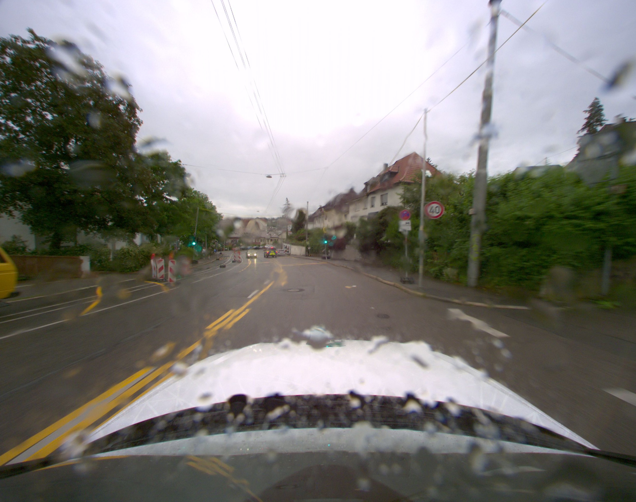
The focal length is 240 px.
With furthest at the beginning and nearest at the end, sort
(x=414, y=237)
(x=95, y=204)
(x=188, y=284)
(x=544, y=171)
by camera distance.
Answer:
(x=95, y=204)
(x=414, y=237)
(x=188, y=284)
(x=544, y=171)

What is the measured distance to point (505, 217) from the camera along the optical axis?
7.05 m

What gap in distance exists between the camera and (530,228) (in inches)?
247

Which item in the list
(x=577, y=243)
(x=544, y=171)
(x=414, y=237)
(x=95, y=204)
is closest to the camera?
(x=577, y=243)

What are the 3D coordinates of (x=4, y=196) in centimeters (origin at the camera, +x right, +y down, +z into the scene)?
(-1943, -322, 1456)

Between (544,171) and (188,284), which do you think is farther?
(188,284)

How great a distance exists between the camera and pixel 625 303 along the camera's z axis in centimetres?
529

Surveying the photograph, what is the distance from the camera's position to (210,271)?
58.6 feet

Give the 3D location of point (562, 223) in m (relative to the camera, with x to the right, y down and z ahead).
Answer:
(5.81, -0.62, 5.77)

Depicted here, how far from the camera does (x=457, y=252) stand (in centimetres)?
935

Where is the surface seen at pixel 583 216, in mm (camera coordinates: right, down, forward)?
(6208, -772, 5666)

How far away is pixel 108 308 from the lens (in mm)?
6516

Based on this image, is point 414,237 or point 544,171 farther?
point 414,237

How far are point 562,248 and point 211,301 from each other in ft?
31.2

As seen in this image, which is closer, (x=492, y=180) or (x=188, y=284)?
(x=492, y=180)

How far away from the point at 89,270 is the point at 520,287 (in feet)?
64.1

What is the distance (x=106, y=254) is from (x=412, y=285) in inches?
759

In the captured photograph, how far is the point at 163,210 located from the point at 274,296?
20.2 metres

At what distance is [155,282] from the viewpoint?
12428 millimetres

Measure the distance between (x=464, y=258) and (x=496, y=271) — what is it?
152cm

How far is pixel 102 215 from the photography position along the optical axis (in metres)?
18.9

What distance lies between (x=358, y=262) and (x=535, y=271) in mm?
16774

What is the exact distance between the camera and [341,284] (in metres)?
10.2
